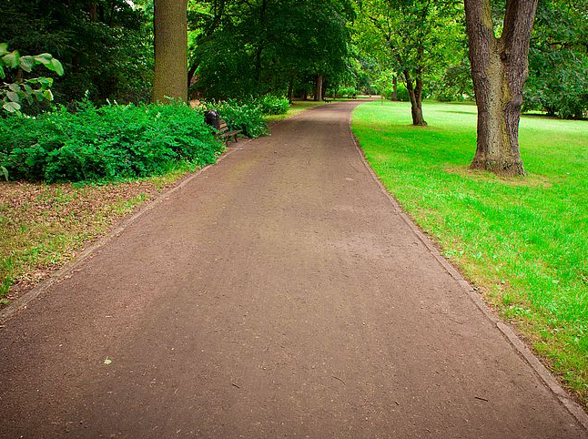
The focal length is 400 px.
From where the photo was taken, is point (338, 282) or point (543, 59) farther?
point (543, 59)

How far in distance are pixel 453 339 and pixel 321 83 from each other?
54964mm

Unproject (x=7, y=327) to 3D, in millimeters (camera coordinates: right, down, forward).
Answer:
(-2555, 975, 3694)

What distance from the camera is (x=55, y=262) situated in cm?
499

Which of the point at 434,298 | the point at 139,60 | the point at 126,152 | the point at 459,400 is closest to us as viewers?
the point at 459,400

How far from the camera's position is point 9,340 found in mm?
3510

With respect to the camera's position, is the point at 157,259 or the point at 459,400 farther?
the point at 157,259

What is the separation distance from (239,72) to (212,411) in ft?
66.2

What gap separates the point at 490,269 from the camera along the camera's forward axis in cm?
490

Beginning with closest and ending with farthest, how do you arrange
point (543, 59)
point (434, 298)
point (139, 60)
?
1. point (434, 298)
2. point (543, 59)
3. point (139, 60)

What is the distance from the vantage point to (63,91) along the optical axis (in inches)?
602

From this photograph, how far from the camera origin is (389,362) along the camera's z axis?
3.19 m

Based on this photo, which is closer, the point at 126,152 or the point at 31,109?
the point at 126,152

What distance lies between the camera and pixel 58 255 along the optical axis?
5.13 meters

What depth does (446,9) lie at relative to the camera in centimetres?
1516

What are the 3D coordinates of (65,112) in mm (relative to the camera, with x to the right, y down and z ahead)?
(-5017, -2337, 9238)

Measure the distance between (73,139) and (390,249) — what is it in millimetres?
6499

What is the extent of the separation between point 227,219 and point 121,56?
12.0 metres

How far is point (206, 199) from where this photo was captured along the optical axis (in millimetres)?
7753

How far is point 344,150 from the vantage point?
14345 millimetres

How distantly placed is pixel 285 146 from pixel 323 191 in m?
6.63

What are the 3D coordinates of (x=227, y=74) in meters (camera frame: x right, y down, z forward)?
(-3.27, -7.20, 20.47)

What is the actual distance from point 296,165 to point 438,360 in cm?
861
